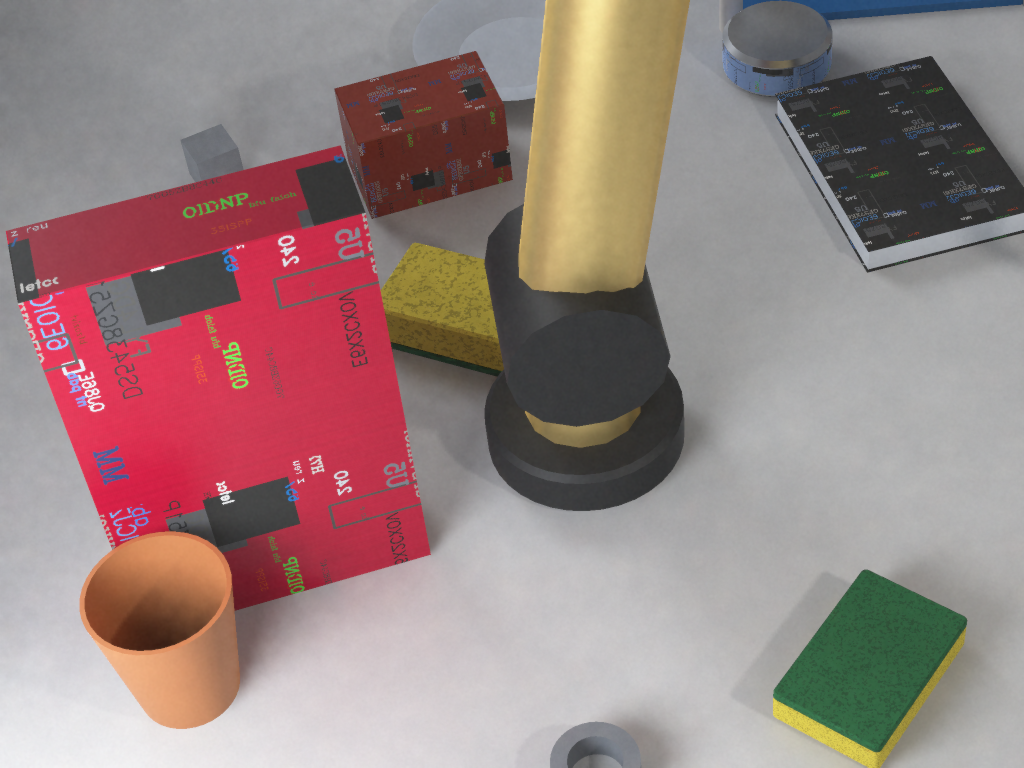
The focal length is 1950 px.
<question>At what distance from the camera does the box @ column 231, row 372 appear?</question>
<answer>approx. 42.2 inches</answer>
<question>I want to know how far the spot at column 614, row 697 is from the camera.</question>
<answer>approx. 45.2 inches</answer>
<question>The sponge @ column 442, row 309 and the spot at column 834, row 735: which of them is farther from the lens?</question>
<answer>the sponge @ column 442, row 309</answer>
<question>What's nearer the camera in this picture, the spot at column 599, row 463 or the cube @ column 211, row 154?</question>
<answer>the spot at column 599, row 463</answer>
